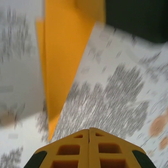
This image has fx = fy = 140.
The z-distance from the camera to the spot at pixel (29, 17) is 9.7 centimetres.
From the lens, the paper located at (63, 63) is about 11.4 centimetres away.
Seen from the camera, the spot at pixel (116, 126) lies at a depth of 15.4 centimetres.
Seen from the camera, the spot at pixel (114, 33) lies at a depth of 12.8 centimetres.
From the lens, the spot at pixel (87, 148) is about 6.5 centimetres away.
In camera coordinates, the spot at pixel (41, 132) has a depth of 11.9 centimetres.
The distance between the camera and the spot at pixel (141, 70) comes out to 15.2 centimetres.
